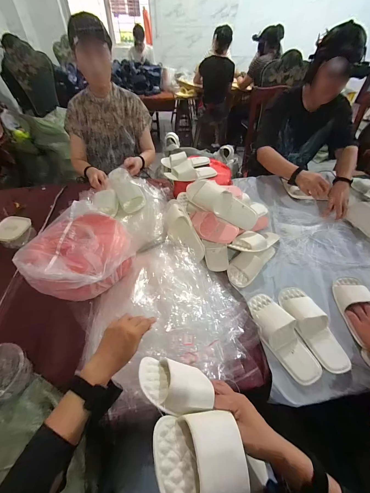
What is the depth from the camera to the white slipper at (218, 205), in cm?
78.5
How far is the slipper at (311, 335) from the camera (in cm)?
59.1
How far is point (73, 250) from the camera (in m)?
0.587
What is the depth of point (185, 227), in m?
0.728
